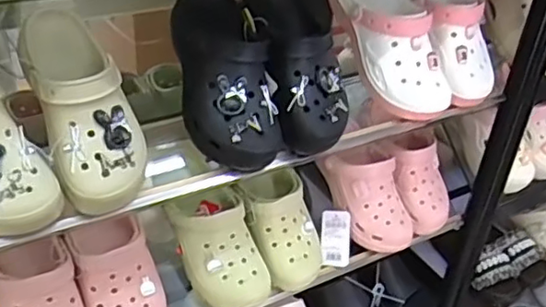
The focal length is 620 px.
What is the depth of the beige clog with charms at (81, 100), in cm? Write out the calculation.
Endpoints: (50, 9), (117, 210)
Real size ≈ 22.4 cm
Size in pixels = √((117 - 50)² + (210 - 9)²) = 212 px
Distance from the camera = focal length · real size / size in pixels = 620 · 22.4 / 212 = 65.5 cm
